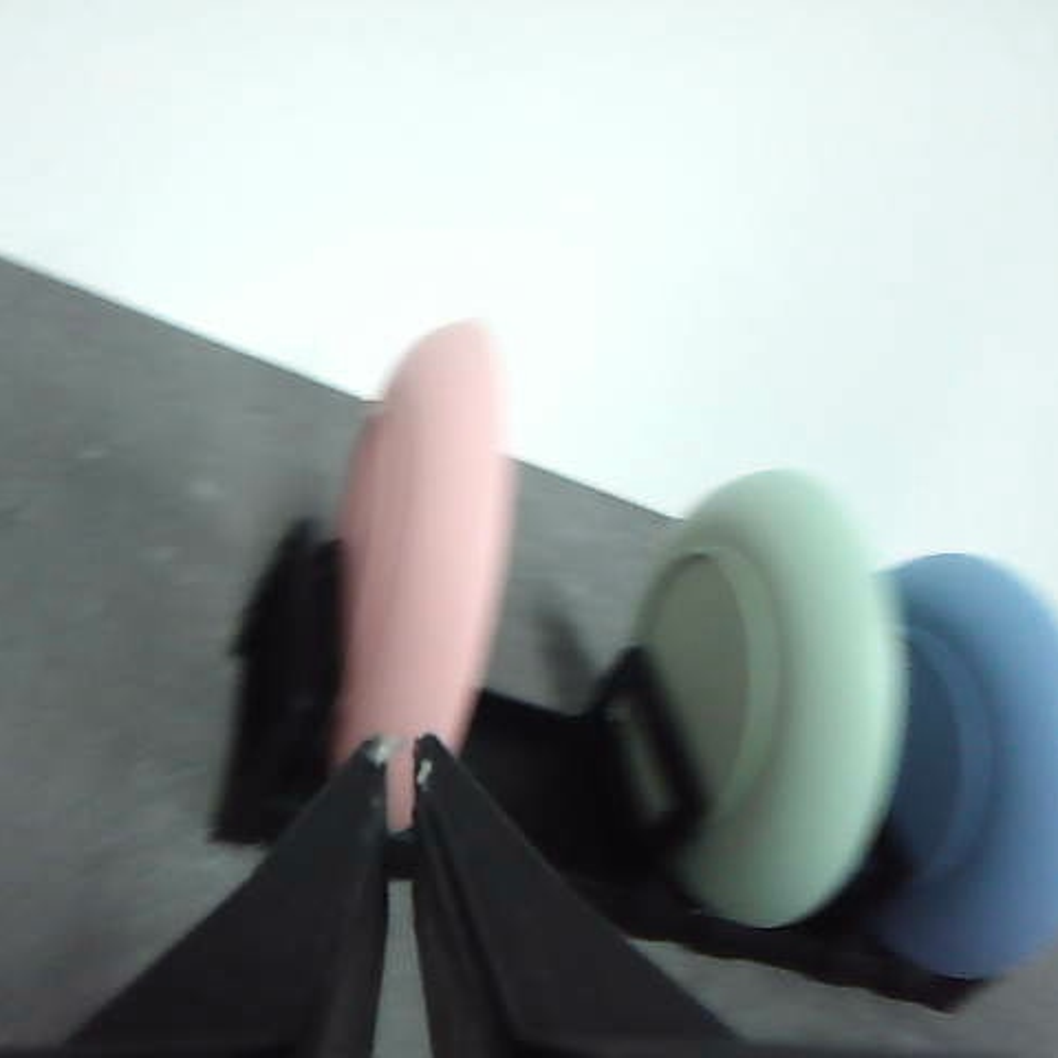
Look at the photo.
The green plate near x=768, y=629, when compared with the blue plate near x=988, y=821 in the photo, sits on the left.
The way the blue plate near x=988, y=821 must go, vertically in the frame, to land at the green plate near x=768, y=629 is up.
